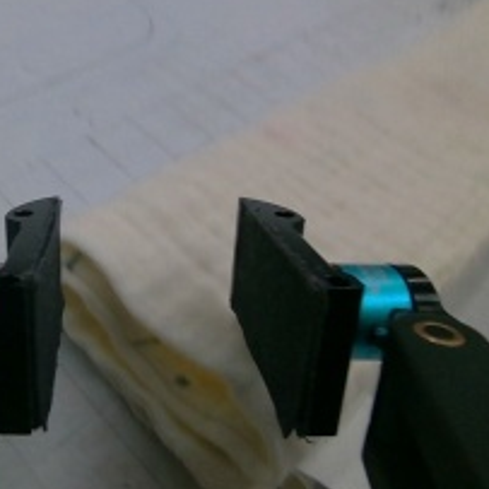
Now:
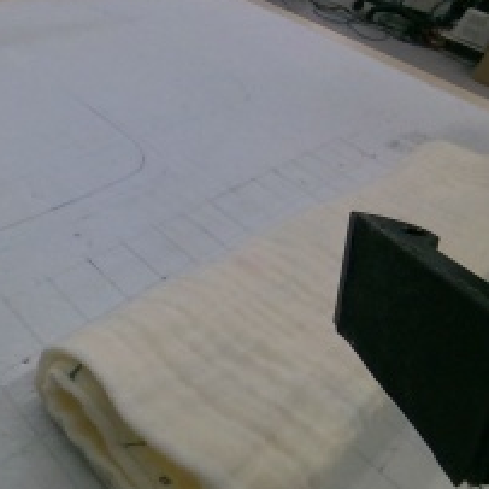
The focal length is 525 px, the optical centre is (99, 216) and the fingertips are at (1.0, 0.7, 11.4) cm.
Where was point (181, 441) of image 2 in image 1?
[204, 338]
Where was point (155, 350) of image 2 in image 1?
[169, 234]
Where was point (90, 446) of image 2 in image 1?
[93, 345]
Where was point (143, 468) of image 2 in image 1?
[156, 369]
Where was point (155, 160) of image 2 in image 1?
[166, 28]
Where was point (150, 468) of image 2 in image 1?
[165, 368]
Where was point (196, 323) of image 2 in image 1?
[217, 203]
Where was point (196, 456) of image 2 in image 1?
[223, 354]
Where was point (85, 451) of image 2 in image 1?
[88, 350]
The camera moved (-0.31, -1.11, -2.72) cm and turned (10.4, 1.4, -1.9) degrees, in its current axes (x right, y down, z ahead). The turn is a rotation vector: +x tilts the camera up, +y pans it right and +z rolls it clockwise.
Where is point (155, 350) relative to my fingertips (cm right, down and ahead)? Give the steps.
Match in image 1: (169, 234)
Lens distortion: small
Without the rotation = (169, 234) rotated by (-10.4, -1.4, 1.9) degrees = (155, 333)
Shift in y = 333 - 350 = -17 px
Pixels from centre = 333 - 216 = 117 px
Depth = (focal length × move down - pixels from centre × move ahead) / shift = (525 × (-1.11) - 117 × (-2.72)) / (-17) = (-582.75 - (-318.24)) / (-17) = -264.51 / (-17) = 15.6 cm
Right of the camera = (x - centre x) × depth / focal length = (155 - 99) × 15.6 / 525 = 1.7 cm
Down from the camera = (y - centre y) × depth / focal length = (350 - 216) × 15.6 / 525 = 4.0 cm
From the fingertips = (right, down, depth) - fingertips = (1.7, 4.0, 15.6) - (1.0, 0.7, 11.4) = (0.7, 3.3, 4.2) cm
Between the fingers? no
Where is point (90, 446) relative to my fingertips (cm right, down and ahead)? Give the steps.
Match in image 1: (93, 345)
Lens distortion: small
Without the rotation = (93, 345) rotated by (-10.4, -1.4, 1.9) degrees = (73, 452)
Shift in x = 73 - 90 = -17 px
Pixels from centre = 73 - 99 = -26 px
Depth = (focal length × move right - pixels from centre × move ahead) / shift = (525 × (-0.31) - (-26) × (-2.72)) / (-17) = (-162.75 - 70.72) / (-17) = -233.47 / (-17) = 13.7 cm
Right of the camera = (x - centre x) × depth / focal length = (90 - 99) × 13.7 / 525 = -0.2 cm
Down from the camera = (y - centre y) × depth / focal length = (446 - 216) × 13.7 / 525 = 6.0 cm
From the fingertips = (right, down, depth) - fingertips = (-0.2, 6.0, 13.7) - (1.0, 0.7, 11.4) = (-1.2, 5.3, 2.3) cm
Between the fingers? no
